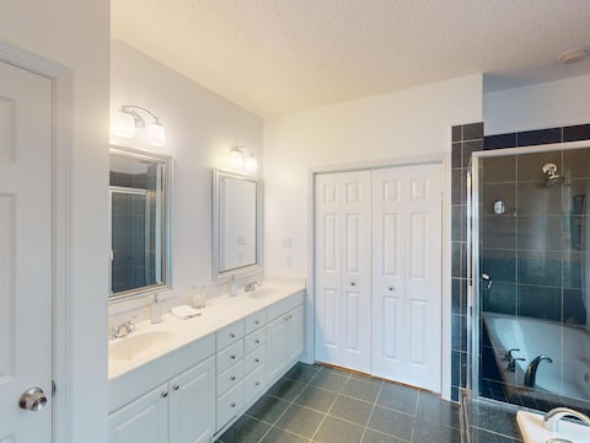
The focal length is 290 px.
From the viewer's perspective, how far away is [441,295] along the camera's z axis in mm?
2474

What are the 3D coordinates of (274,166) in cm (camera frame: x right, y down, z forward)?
(-23, -59, 315)

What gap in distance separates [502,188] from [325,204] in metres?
1.46

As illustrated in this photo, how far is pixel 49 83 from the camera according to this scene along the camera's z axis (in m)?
1.04

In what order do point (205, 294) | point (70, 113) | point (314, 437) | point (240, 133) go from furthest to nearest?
point (240, 133) → point (205, 294) → point (314, 437) → point (70, 113)

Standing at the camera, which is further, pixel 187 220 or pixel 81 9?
pixel 187 220

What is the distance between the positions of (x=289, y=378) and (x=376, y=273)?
4.16ft

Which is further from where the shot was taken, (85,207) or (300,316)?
(300,316)

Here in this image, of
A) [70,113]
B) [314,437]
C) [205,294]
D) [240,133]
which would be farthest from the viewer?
[240,133]

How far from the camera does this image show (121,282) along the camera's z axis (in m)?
1.79

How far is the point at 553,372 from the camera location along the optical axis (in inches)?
85.9

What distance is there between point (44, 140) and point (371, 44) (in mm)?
1858

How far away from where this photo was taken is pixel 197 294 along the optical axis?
7.28ft

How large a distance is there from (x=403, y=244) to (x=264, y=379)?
5.41 feet

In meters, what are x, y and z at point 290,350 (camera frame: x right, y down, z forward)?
(-0.05, 1.20, 2.72)

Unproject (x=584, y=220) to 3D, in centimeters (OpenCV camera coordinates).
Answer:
(204, 0, 213)

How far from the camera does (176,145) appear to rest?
2.17 metres

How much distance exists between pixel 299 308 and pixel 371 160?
1.58 m

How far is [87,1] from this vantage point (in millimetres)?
1126

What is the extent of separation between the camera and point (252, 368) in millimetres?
2189

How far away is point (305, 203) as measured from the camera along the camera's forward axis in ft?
9.85

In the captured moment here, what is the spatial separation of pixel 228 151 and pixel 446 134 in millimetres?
1887

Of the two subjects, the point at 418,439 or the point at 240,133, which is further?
the point at 240,133
